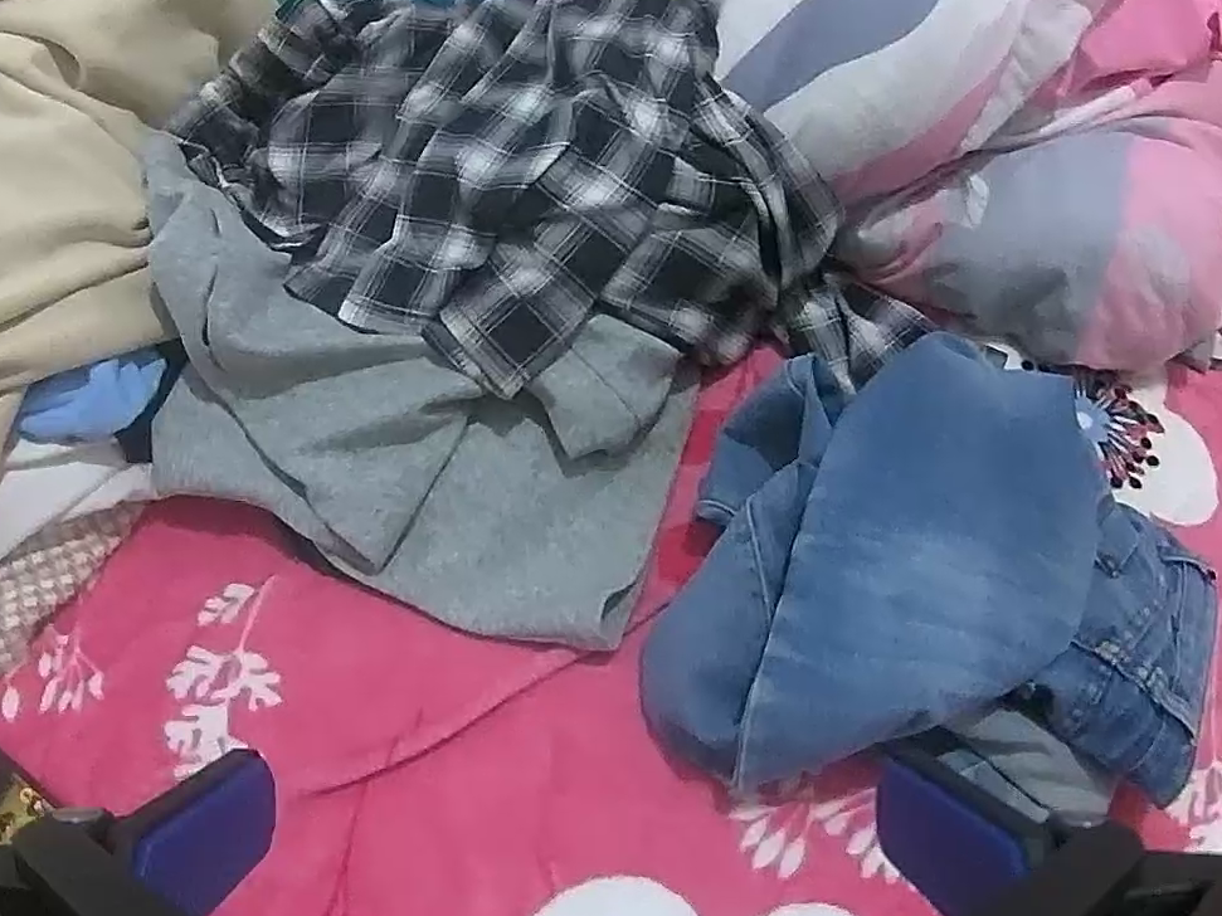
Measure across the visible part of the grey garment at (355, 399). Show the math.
Real size ≈ 32.3 cm
Edge pixels: (177, 327), (657, 522)
Apparent size = √((657 - 177)² + (522 - 327)²) = 518 px
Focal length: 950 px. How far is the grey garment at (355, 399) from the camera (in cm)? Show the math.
Distance from the camera = focal length · real size / apparent size = 950 · 32.3 / 518 = 59.2 cm
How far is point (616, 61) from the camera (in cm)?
54.0
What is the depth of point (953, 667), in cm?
45.4
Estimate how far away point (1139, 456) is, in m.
0.605
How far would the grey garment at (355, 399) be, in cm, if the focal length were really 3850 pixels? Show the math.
Distance from the camera = focal length · real size / apparent size = 3850 · 32.3 / 518 = 240.1 cm
